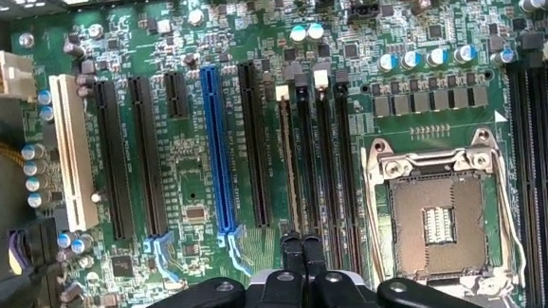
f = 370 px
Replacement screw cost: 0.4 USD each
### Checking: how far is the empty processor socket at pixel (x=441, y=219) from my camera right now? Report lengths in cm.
20.4 cm

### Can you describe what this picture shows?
It shows a green computer motherboard with long expansion slots and a square metal-framed processor socket, with black gripper fingers reaching in from the bottom edge.

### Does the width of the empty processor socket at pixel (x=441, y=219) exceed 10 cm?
nope

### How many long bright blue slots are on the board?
Just one.

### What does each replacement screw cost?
Each replacement screw costs 0.4 USD.

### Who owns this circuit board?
I can't tell who owns it from the photo.

